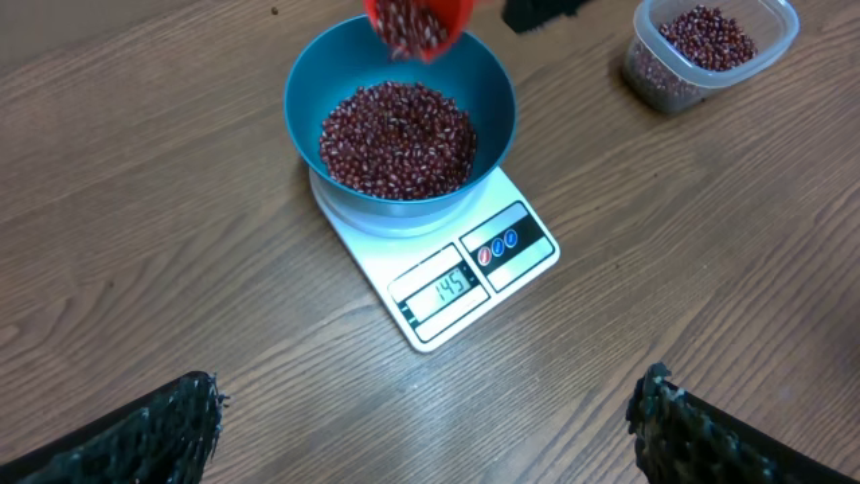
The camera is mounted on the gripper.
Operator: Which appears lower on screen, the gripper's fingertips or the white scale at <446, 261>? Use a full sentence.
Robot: In the photo, the gripper's fingertips appear lower than the white scale at <446, 261>.
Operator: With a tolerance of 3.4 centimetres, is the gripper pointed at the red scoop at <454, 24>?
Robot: nope
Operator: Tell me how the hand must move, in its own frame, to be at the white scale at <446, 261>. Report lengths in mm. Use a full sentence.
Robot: You'd move 13 millimetres to the right, 97 millimetres down and 243 millimetres forward.
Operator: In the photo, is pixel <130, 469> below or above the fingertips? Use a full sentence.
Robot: In the photo, pixel <130, 469> is below the fingertips.
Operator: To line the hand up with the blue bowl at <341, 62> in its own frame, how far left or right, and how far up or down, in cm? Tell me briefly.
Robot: Go 7.2 centimetres to the left and 4.9 centimetres up.
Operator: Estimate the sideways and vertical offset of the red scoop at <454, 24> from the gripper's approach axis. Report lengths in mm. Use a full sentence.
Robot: It's 13 millimetres to the right and 75 millimetres up in the gripper's frame.
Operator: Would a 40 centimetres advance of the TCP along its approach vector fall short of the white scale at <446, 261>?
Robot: nope
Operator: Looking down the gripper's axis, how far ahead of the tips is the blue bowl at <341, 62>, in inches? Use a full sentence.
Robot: Depth-wise, along the approach, the blue bowl at <341, 62> lies in front of the fingers by 12.1 inches.
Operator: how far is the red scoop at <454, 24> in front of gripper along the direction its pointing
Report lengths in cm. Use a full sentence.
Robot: The fingertips would come level with the red scoop at <454, 24> after a forward move of 19.3 centimetres.
